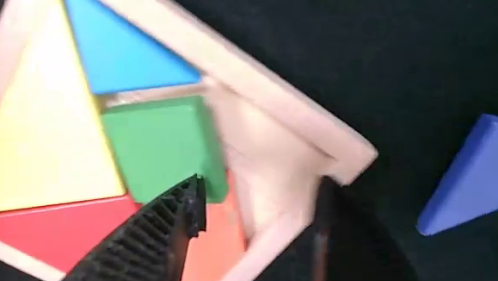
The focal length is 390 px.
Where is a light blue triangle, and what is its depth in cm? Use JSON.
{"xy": [121, 48], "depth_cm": 12.2}
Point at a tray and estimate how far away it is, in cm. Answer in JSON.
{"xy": [307, 121], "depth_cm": 13.4}
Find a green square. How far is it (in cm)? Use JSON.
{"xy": [165, 147], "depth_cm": 13.4}
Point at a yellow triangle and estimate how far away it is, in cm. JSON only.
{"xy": [40, 142], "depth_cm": 13.9}
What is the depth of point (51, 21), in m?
0.121
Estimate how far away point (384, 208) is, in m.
0.151
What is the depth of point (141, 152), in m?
0.136
